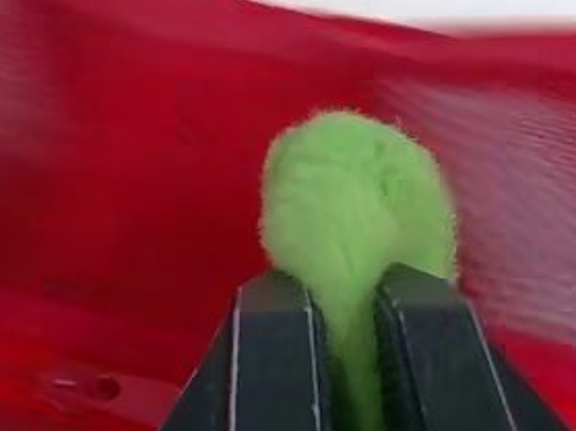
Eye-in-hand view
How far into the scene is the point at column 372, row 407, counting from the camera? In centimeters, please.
7.4 cm
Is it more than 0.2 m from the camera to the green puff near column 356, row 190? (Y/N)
N
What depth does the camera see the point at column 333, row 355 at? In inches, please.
3.1 in
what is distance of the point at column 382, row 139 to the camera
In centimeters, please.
9.6 cm
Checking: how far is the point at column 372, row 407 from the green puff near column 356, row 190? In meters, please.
0.026 m
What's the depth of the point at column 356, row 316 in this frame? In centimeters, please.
8.0 cm
